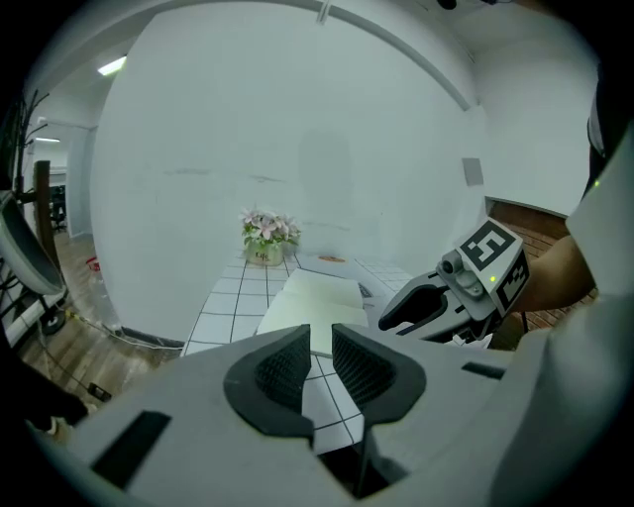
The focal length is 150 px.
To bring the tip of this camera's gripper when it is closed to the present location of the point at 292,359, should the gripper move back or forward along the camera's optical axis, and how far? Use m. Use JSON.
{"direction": "back", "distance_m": 0.029}

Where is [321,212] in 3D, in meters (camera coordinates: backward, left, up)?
(-0.644, -0.015, 0.174)

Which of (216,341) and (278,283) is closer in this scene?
(216,341)

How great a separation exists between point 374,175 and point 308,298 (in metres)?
0.643

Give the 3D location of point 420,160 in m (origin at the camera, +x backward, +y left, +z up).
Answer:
(-0.693, -0.599, 0.534)

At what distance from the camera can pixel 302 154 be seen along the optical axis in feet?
1.787

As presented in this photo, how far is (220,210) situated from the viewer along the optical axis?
20.71 inches

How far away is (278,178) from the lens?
0.552 metres

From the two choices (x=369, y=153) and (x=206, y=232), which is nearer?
(x=206, y=232)

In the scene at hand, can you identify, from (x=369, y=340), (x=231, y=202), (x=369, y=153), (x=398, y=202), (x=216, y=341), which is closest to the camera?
(x=369, y=340)

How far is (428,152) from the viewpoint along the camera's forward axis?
0.689 metres

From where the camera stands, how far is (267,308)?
0.996 feet

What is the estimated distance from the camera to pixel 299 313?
30.7cm

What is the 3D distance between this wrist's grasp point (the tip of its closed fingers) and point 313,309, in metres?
0.233

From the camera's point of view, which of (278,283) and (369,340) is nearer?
(369,340)

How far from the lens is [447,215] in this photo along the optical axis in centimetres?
89.2

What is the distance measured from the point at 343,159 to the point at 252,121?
16.17 inches

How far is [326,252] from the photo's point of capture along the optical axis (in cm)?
70.7

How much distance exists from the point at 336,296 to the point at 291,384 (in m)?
0.322

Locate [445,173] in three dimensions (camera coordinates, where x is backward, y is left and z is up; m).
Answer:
(-0.775, -0.876, 0.540)

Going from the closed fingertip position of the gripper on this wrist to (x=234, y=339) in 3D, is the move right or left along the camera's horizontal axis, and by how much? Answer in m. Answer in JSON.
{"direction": "left", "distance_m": 0.147}

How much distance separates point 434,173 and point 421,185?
16.2 cm

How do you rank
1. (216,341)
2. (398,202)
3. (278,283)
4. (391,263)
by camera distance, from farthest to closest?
(391,263)
(398,202)
(278,283)
(216,341)

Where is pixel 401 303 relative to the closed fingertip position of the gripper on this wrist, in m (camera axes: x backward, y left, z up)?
(-0.082, -0.112, -0.021)

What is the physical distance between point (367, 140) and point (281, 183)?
0.450 m

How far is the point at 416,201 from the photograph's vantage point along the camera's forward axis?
2.528 ft

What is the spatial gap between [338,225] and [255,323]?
54.5 centimetres
